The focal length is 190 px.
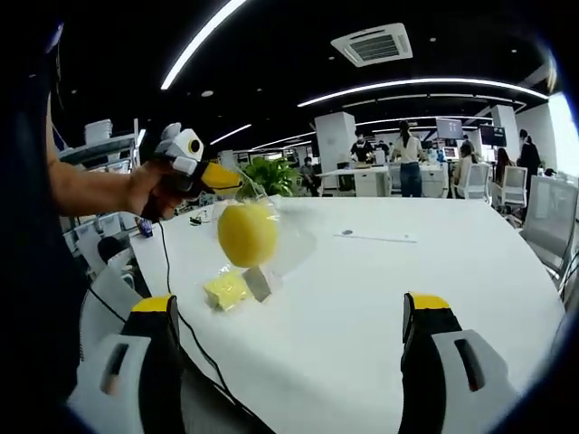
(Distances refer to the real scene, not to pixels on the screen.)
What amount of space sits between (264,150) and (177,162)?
5.813 metres

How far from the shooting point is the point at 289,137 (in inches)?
216.82

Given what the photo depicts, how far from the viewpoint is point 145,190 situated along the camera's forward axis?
0.230 meters

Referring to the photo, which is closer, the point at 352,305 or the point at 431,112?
the point at 352,305

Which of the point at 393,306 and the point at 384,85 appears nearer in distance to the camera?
the point at 393,306

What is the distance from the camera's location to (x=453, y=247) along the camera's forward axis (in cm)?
41.3

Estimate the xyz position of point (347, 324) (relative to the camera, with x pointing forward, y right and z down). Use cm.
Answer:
(27.2, 9.6, 18.5)

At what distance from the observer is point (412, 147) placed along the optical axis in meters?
2.132

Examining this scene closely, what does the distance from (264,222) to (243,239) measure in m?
0.027

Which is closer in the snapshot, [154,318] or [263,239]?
[154,318]

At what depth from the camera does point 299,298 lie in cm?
36.4

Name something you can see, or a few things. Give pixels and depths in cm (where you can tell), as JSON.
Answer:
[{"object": "clear bag", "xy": [262, 226]}, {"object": "round yellow block", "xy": [246, 232], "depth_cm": 18.5}, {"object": "flat yellow block", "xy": [225, 289], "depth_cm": 36.5}, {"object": "tabletop", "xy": [380, 298], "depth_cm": 31.5}, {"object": "small grey block", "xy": [260, 281], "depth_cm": 20.0}]

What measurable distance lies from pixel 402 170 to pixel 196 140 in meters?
2.722

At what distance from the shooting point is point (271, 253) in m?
0.199

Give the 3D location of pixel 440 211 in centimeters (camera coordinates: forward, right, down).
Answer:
(75.4, 76.0, -1.6)

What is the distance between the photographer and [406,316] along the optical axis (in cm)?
8.3

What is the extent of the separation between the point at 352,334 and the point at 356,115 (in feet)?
21.197

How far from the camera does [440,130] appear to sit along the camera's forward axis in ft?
6.991
